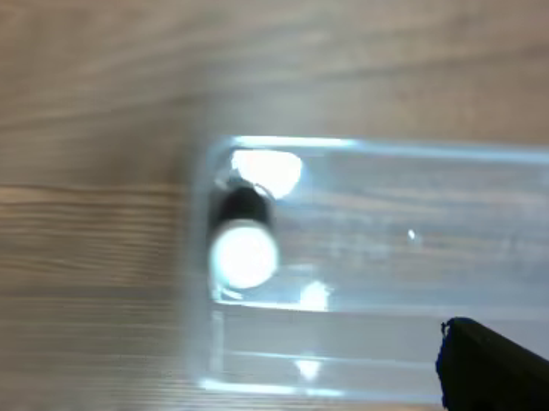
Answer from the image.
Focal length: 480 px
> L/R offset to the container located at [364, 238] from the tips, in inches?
4.4 to the right
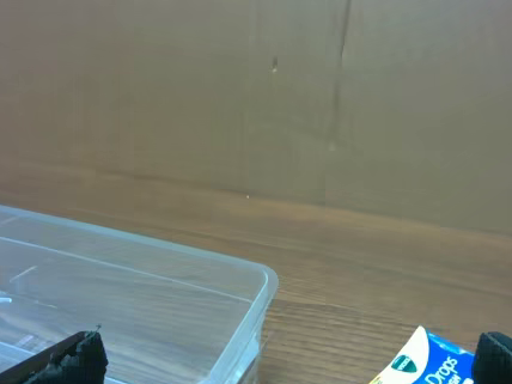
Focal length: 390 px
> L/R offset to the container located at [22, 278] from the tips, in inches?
10.2 to the left
